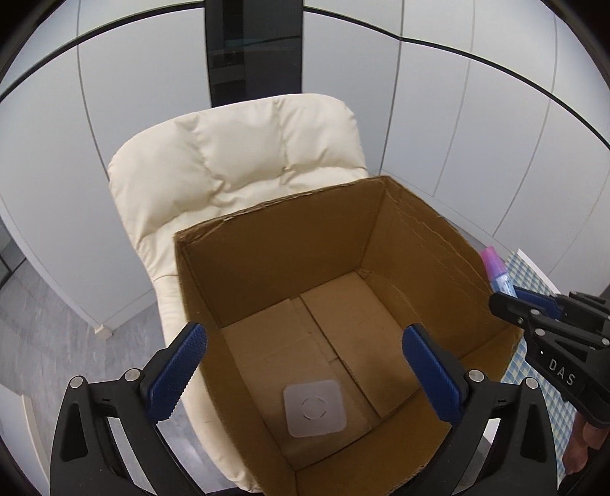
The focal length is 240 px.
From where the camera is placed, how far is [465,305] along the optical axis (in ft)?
0.828

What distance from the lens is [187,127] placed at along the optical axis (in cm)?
32.4

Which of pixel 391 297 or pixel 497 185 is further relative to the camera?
pixel 497 185

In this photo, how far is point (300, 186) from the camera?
480 mm

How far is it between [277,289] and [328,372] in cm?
15.3

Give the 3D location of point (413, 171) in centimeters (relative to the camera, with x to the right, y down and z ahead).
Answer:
(70.8, -56.1, 132.1)

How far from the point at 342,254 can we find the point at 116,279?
0.825 metres

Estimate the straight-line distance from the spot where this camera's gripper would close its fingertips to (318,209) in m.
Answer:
0.184

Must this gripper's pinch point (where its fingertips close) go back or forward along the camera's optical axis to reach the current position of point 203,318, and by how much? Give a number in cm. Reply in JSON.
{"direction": "forward", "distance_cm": 9.7}

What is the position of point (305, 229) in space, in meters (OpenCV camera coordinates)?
(0.003, -0.037, 0.301)

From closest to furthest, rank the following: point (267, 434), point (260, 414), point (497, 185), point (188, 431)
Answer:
point (267, 434), point (260, 414), point (188, 431), point (497, 185)

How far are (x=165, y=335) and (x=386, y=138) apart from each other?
1578 mm

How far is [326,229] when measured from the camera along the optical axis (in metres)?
0.320

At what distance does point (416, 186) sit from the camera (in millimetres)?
1357

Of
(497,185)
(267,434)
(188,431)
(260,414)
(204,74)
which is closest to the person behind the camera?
(267,434)

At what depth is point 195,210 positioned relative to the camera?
1.227ft

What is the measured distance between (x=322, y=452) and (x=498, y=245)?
1453 millimetres

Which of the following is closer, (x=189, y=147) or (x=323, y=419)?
(x=323, y=419)

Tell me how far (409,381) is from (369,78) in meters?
1.270

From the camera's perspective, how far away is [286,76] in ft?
2.174

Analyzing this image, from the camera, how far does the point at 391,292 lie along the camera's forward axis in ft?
1.292

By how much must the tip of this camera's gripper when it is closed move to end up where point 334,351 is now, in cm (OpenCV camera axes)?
(5.0, 11.6, 22.2)

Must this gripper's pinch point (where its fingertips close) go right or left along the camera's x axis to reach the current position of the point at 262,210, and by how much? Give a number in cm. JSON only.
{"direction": "left", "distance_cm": 4.4}

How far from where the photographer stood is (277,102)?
392 millimetres

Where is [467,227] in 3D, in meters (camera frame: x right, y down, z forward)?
(1.021, -0.192, 1.192)

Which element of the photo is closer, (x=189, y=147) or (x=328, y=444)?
(x=328, y=444)

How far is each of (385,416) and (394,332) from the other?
0.150m
